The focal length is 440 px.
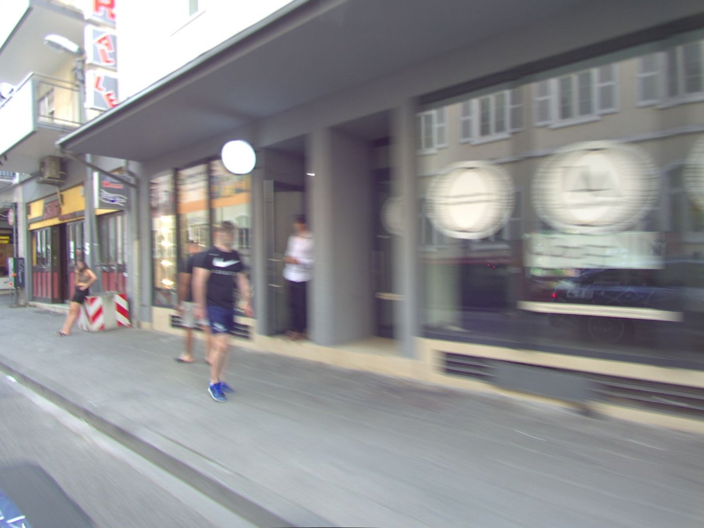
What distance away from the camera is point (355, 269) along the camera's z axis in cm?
621

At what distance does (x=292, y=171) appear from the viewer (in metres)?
7.22

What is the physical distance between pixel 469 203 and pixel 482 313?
112 centimetres

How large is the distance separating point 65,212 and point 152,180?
18.9 ft

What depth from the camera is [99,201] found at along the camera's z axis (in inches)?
431

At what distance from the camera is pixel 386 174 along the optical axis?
6.40m

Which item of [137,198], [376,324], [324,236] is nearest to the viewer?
[324,236]

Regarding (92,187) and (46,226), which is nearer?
(92,187)

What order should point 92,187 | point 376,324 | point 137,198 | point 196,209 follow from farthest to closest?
point 92,187 → point 137,198 → point 196,209 → point 376,324

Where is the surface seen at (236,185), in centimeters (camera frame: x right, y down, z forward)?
(-188, -125, 707)

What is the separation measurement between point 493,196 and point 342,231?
7.14 feet

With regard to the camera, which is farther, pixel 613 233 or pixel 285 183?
pixel 285 183

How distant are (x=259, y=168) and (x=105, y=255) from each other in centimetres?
715

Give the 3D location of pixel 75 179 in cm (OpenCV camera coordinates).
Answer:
(-769, -228, 1179)

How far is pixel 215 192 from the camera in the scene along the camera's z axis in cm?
748

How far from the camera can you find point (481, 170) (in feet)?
14.8

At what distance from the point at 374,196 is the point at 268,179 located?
170 cm

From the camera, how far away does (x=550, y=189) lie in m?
4.14

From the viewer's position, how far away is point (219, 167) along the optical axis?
7387mm

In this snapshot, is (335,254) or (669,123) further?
(335,254)

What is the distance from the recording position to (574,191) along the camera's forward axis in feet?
13.2

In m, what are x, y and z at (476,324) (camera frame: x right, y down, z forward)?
(1.28, 0.61, 4.59)

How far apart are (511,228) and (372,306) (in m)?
2.67
